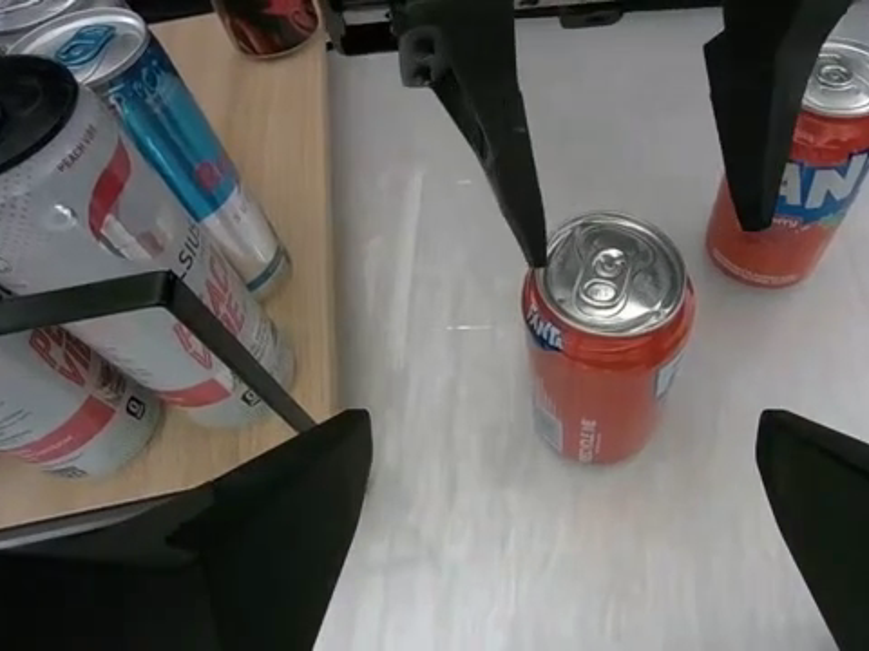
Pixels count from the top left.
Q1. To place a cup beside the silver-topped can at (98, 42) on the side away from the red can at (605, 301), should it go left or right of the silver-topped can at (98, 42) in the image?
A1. Left

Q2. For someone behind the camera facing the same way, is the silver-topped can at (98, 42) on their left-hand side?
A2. Yes

